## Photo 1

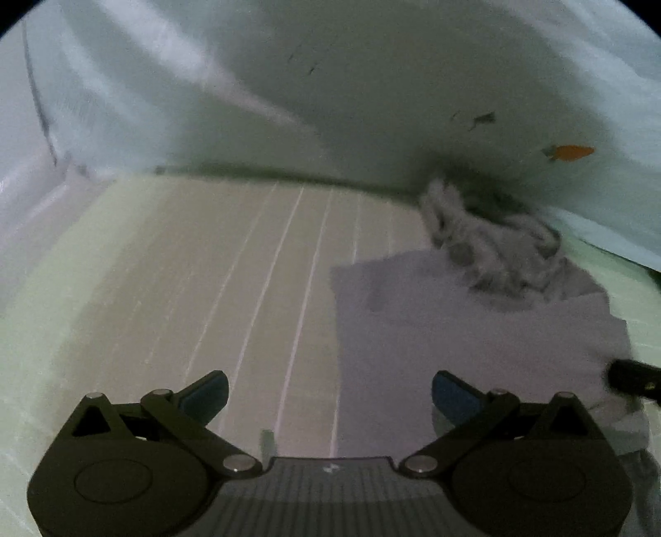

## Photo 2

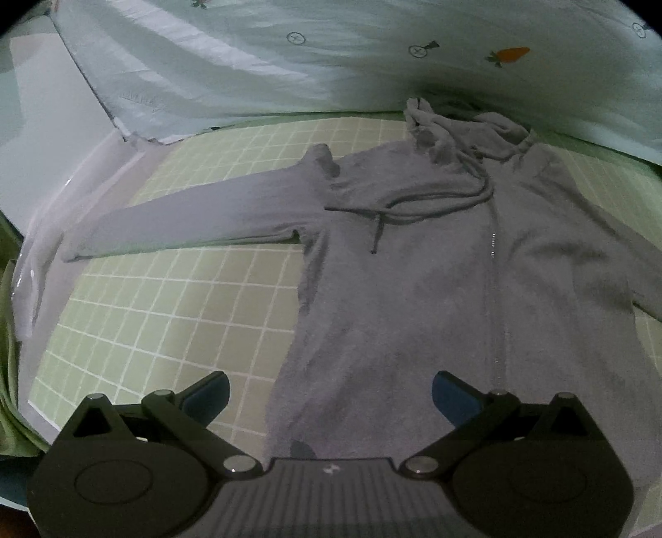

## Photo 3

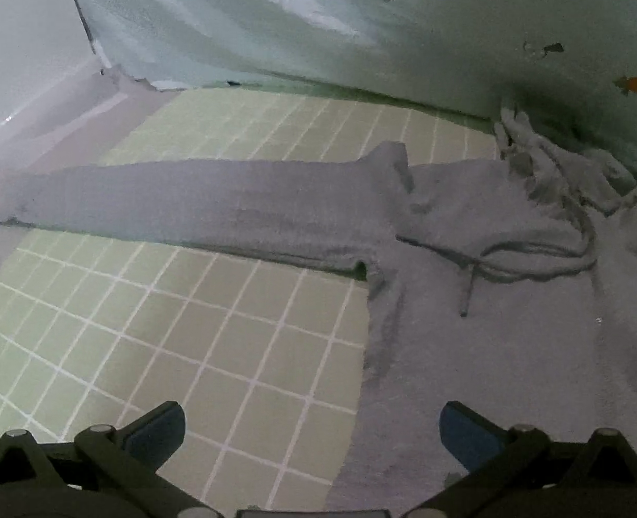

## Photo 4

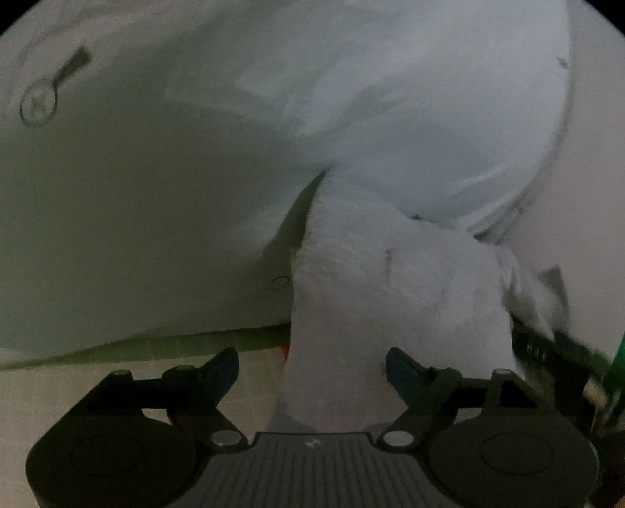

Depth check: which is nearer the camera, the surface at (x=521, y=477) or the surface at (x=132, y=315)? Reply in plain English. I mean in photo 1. Looking at the surface at (x=521, y=477) and the surface at (x=132, y=315), what sits nearer the lens is the surface at (x=521, y=477).
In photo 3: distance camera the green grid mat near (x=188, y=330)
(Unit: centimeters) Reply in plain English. The scene depth at the green grid mat near (x=188, y=330) is 26.2 cm.
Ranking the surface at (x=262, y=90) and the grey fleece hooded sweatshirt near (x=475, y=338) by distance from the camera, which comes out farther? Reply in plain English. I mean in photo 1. Of the surface at (x=262, y=90) and the grey fleece hooded sweatshirt near (x=475, y=338), the one with the larger depth is the surface at (x=262, y=90).
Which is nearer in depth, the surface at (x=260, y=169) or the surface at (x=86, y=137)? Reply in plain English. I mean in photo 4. Comparing the surface at (x=260, y=169) and the surface at (x=86, y=137), the smaller distance from the camera belongs to the surface at (x=86, y=137).
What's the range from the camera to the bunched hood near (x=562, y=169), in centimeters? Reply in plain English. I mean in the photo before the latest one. From the look of it, the bunched hood near (x=562, y=169) is 32.6 cm from the camera.
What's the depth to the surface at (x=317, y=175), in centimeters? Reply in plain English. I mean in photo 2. Along the camera's viewing axis, the surface at (x=317, y=175) is 37.9 cm out.
